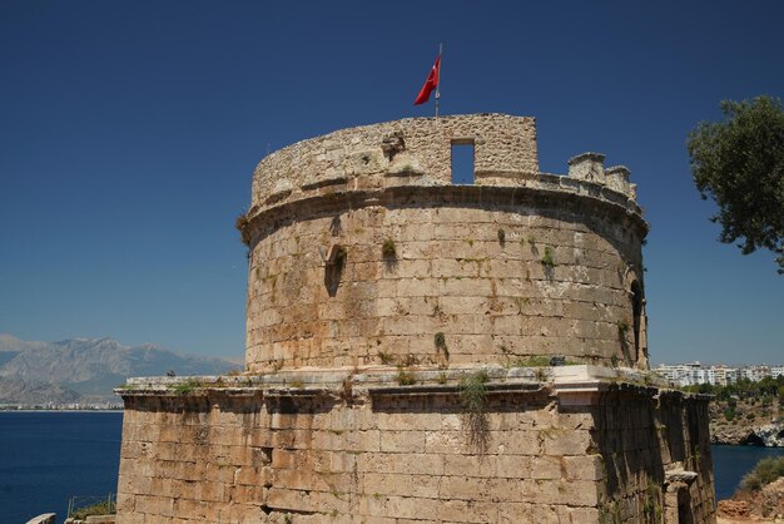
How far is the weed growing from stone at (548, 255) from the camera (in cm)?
1066.4
